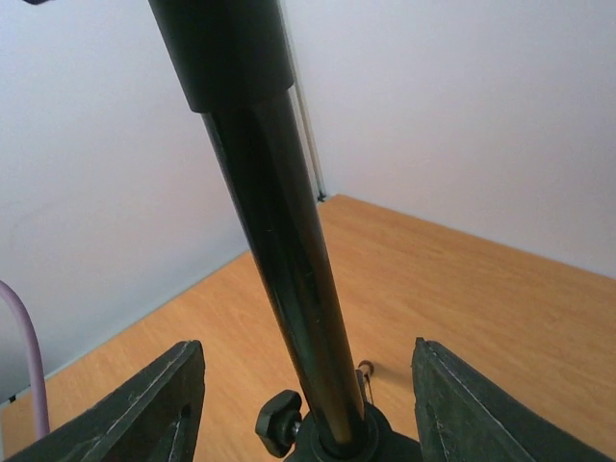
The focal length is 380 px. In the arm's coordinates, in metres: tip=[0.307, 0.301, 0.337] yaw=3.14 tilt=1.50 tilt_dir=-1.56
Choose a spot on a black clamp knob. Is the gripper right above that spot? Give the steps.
Black clamp knob: at (279, 419)
Going straight down, the gripper lands at: (307, 362)
Error right in the image: about -0.024 m
Error up in the image: about 0.029 m, after correcting for the viewing angle (in raw pixels, the point is below the landing spot)
Image right, in the arm's axes = (cos(yaw), sin(yaw)) = (cos(3.14), sin(3.14)) = (-1.000, 0.002)
Image up, in the arm's axes = (-sin(yaw), cos(yaw)) = (-0.002, -1.000)
Move = error right * image right + error up * image up = -0.024 * (-1.000, 0.002) + 0.029 * (-0.002, -1.000) = (0.024, -0.029) m
Target = tip + move = (0.307, 0.301) + (0.024, -0.029) = (0.331, 0.272) m
Distance to move = sqrt(0.024^2 + (-0.029)^2) = 0.038 m
Lined up (within 0.02 m)? 0.038 >= 0.02, so no
